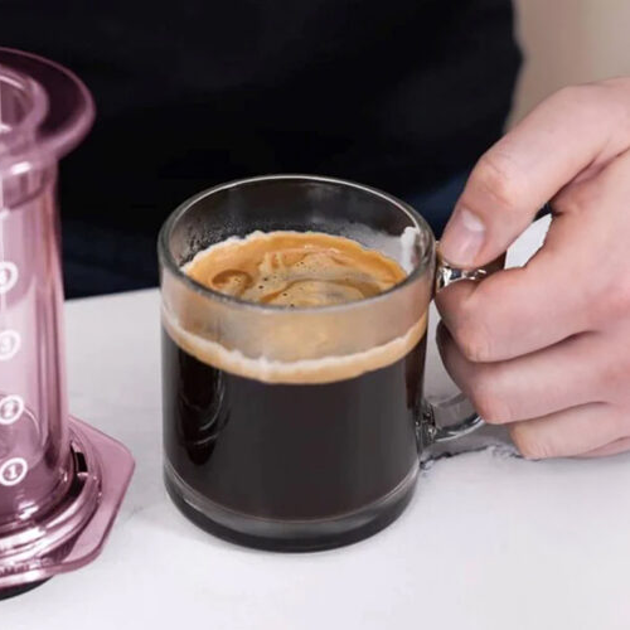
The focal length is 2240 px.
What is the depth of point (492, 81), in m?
0.99
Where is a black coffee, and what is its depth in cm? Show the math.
Position in the image: (294, 406)
Edge pixels: (281, 547), (301, 234)
Apparent span = √((301 − 281)² + (547 − 234)²) = 314 px
True span ≈ 9.7 cm
Distance = focal length × true span / apparent span = 2240 × 9.7 / 314 = 69.2 cm
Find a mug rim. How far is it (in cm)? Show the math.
Position in the image: (285, 310)
Edge pixels: (156, 245), (434, 245)
Apparent span = 434 − 156 = 278 px
True span ≈ 8.5 cm
Distance = focal length × true span / apparent span = 2240 × 8.5 / 278 = 68.5 cm
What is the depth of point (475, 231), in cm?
70.1
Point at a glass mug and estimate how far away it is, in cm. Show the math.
Position in the image: (297, 372)
Edge pixels: (290, 548), (308, 178)
Apparent span = √((308 − 290)² + (548 − 178)²) = 370 px
True span ≈ 11.4 cm
Distance = focal length × true span / apparent span = 2240 × 11.4 / 370 = 69.0 cm
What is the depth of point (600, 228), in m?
0.72
